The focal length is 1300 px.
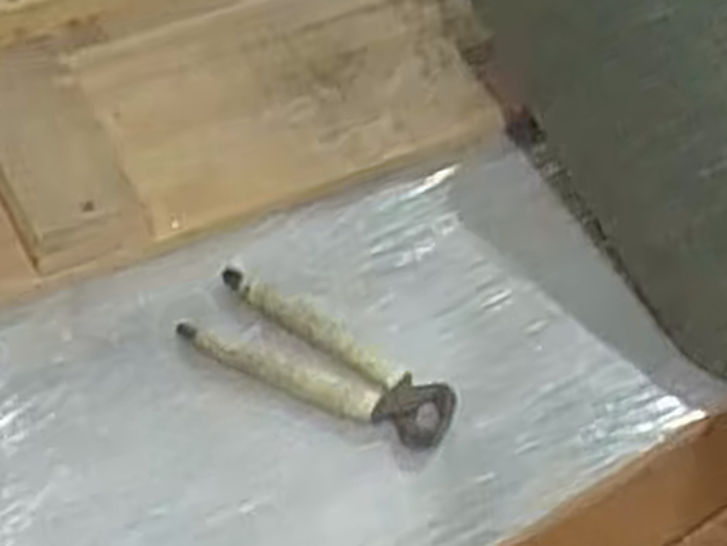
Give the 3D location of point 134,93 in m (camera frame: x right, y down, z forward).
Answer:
(-0.188, -0.146, 1.068)

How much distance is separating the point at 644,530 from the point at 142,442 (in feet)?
1.750

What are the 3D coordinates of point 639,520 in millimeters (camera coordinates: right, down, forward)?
(81, 73, 381)

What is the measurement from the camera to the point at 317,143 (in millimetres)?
1020

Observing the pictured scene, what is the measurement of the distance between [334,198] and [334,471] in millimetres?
239

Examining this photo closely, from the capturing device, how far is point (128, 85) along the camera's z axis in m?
1.068

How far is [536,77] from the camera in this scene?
1053 mm

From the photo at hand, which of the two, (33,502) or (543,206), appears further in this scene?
(543,206)

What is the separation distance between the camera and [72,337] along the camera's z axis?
2.971ft

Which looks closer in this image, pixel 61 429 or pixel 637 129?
pixel 61 429

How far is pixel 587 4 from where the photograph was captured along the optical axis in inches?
41.81

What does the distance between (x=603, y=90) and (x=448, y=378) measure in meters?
0.267

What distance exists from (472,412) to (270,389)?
14.2 cm

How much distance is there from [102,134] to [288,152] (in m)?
0.154

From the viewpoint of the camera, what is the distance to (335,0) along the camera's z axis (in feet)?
3.655

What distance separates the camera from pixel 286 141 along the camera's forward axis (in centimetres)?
101.8

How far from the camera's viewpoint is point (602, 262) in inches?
38.33

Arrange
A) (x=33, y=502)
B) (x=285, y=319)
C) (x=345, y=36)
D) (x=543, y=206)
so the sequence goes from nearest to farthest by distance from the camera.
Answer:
1. (x=33, y=502)
2. (x=285, y=319)
3. (x=543, y=206)
4. (x=345, y=36)

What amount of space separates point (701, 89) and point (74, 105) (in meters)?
0.463

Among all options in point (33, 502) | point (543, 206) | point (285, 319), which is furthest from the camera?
point (543, 206)

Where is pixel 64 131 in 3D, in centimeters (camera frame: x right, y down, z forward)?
(-21.8, -10.3, 94.9)

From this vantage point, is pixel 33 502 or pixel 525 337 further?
pixel 525 337

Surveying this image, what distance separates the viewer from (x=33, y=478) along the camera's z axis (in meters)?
0.836
